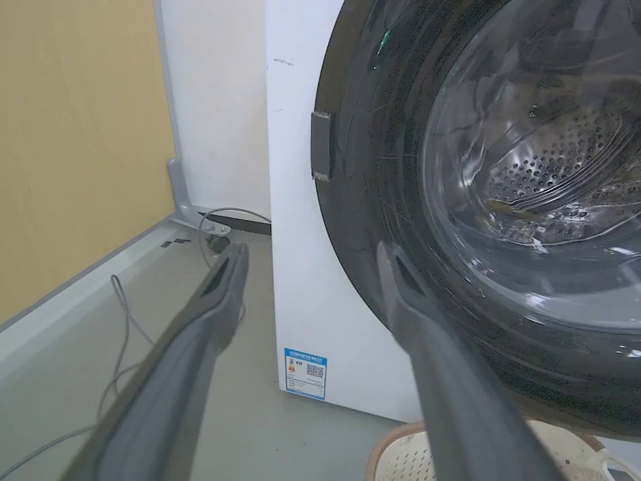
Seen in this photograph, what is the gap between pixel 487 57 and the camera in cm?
26.7

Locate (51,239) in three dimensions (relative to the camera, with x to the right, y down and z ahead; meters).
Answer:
(-0.564, -0.002, 0.664)

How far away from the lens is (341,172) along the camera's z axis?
0.302 meters

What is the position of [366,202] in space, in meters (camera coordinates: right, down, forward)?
(0.045, -0.038, 0.318)

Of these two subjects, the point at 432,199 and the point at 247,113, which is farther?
the point at 247,113

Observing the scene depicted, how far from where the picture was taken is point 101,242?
78.6 centimetres

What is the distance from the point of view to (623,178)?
31.9 cm

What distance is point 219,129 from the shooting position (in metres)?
0.914

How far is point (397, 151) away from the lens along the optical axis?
11.76 inches

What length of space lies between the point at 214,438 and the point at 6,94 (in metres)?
0.678

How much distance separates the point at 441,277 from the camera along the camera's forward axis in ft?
1.141

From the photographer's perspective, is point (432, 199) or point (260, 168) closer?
point (432, 199)

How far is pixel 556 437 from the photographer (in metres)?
0.399

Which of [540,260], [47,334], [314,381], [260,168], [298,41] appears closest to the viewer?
[298,41]

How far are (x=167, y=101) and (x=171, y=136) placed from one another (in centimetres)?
9.8

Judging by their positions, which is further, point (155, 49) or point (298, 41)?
point (155, 49)

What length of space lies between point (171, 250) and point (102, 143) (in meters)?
0.370

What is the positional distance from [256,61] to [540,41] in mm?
693

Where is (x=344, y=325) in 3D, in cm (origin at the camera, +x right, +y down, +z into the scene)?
(3.3, 11.5, 44.2)

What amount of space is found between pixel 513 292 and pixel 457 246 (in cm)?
8.1

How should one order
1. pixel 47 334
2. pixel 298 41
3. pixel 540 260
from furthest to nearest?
pixel 47 334, pixel 540 260, pixel 298 41

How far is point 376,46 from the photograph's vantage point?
24.8 cm

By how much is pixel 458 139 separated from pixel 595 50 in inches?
5.06
